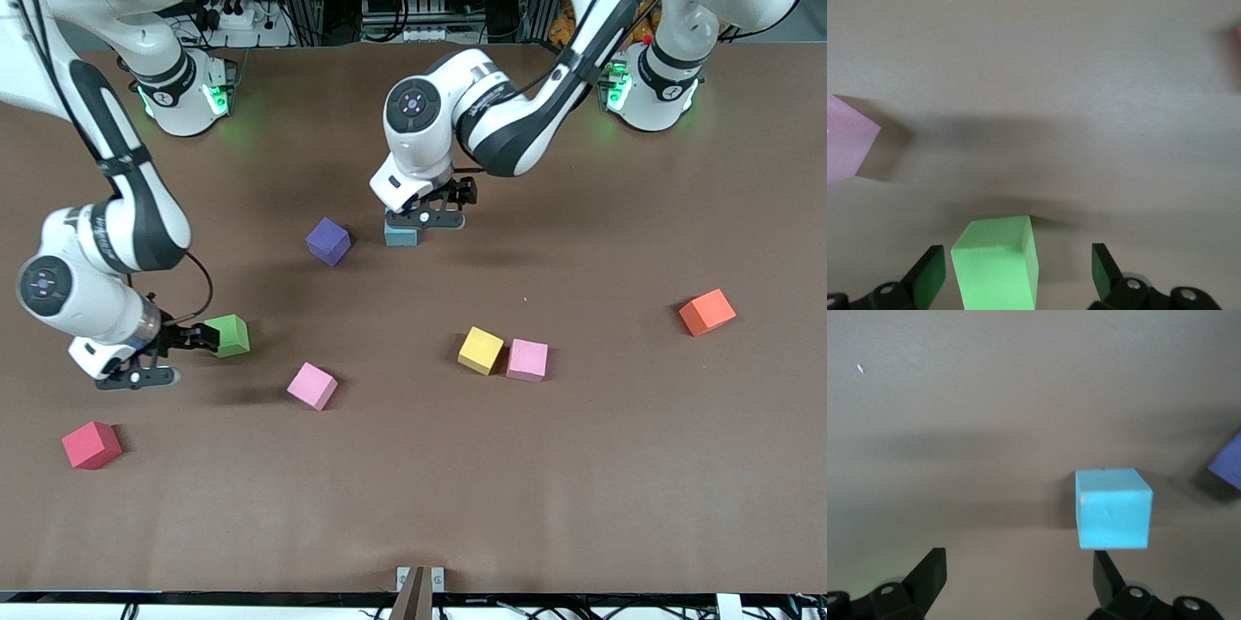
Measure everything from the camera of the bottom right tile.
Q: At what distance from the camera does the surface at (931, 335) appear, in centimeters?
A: roughly 24.3 cm
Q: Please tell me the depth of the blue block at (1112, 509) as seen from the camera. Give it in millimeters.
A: roughly 217 mm
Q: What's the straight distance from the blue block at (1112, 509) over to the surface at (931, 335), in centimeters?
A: roughly 23.8 cm
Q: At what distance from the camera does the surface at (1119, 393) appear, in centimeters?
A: roughly 24.7 cm
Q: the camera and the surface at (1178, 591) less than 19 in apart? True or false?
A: true
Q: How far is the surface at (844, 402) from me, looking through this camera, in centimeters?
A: roughly 27.0 cm
